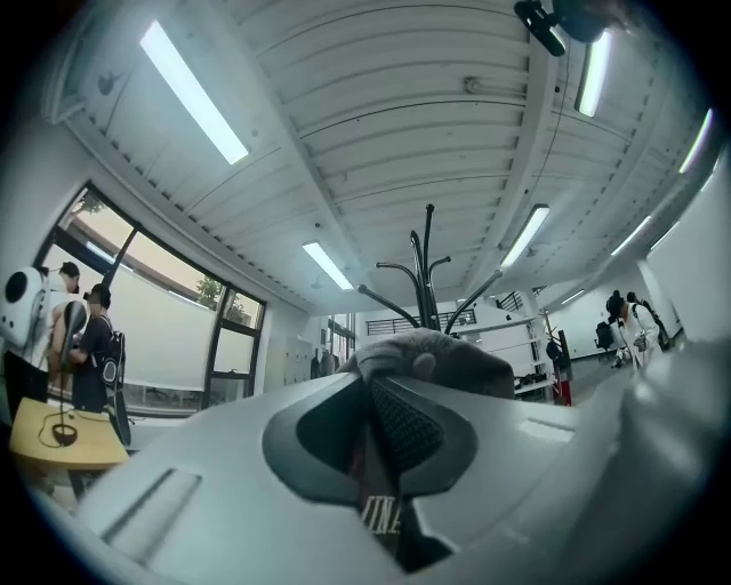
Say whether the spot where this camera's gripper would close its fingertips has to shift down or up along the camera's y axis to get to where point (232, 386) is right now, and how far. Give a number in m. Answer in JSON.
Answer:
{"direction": "down", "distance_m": 1.617}

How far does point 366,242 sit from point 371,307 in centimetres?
241.5

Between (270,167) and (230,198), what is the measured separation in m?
0.65

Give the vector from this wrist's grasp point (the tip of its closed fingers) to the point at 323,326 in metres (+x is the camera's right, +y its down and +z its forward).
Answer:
(-1.268, 1.041, 5.008)

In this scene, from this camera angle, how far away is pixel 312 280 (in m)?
3.17

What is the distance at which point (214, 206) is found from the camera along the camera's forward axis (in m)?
1.48

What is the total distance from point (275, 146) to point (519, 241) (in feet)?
8.88

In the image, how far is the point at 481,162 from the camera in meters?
1.18

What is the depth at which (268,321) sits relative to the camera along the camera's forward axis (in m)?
3.12

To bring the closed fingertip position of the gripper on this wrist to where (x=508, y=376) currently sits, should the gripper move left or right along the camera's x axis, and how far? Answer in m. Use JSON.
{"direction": "right", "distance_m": 0.112}

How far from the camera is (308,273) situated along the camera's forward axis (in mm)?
2957

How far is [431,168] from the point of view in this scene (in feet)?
4.28

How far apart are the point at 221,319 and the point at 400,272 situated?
3148mm

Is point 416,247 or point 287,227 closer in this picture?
point 416,247

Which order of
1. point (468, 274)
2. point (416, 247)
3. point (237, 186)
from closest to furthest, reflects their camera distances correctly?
point (416, 247) < point (237, 186) < point (468, 274)

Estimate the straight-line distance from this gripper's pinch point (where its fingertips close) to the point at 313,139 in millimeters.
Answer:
1623

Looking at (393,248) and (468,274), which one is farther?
(468,274)

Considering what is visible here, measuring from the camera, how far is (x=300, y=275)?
9.917 feet

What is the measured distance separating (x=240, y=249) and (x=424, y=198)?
8.558 ft

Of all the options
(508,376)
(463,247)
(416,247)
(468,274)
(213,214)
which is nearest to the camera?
(508,376)

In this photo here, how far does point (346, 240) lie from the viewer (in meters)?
1.94

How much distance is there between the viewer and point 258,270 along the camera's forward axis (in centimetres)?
277.4

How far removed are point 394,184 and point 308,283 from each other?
2.45 metres

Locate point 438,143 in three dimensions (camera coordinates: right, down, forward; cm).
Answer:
(59.6, -120.5, 109.0)

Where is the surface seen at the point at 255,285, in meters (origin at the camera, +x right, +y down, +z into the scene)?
(-2.013, -0.099, 2.849)

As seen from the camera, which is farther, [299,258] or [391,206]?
[299,258]

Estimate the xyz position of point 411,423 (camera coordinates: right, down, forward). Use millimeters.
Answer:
(22, 62, 67)
